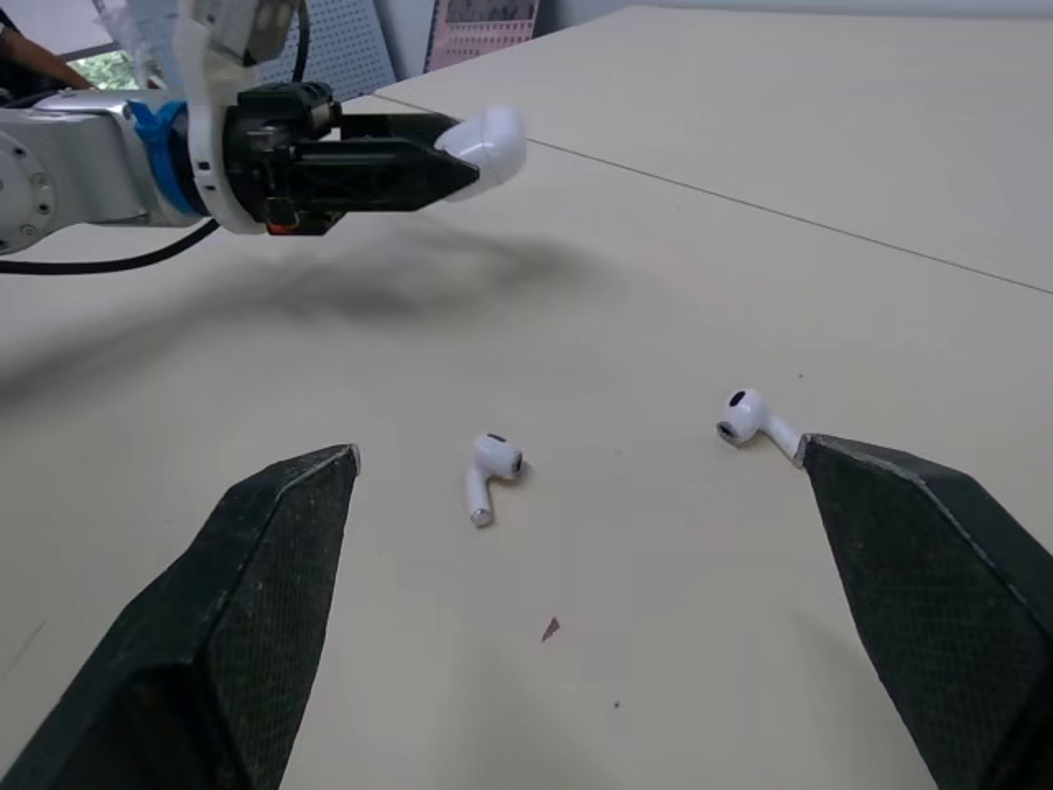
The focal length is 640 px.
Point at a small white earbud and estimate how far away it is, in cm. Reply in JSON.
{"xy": [487, 140], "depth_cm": 26.3}
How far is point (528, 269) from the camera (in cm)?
31.6
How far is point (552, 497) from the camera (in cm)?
19.7
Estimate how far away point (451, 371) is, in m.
0.26
